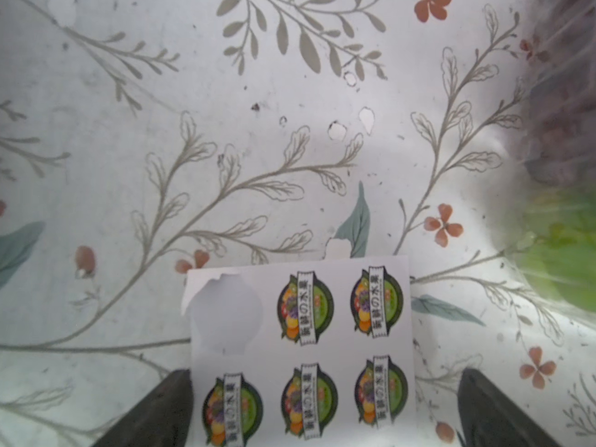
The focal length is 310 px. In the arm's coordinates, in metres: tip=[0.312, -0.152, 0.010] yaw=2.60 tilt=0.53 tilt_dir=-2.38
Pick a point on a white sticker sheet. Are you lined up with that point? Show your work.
White sticker sheet: at (303, 368)
Going straight down, the gripper lands at: (330, 377)
Error right in the picture ≈ -0.008 m
Error up in the picture ≈ 0.003 m
Picture right, in the arm's axes = (cos(yaw), sin(yaw)) = (cos(2.60), sin(2.60)) = (-0.857, 0.516)
Picture up, in the arm's axes = (-sin(yaw), cos(yaw)) = (-0.516, -0.857)
Move = error right × picture right + error up × picture up = -0.008 × (-0.857, 0.516) + 0.003 × (-0.516, -0.857) = (0.005, -0.007) m
New position = tip + move = (0.312, -0.152) + (0.005, -0.007) = (0.317, -0.159) m
Distance to move = √(0.005² + (-0.007)²) = 0.009 m
Lined up (within 0.02 m)? 0.009 < 0.02, so yes
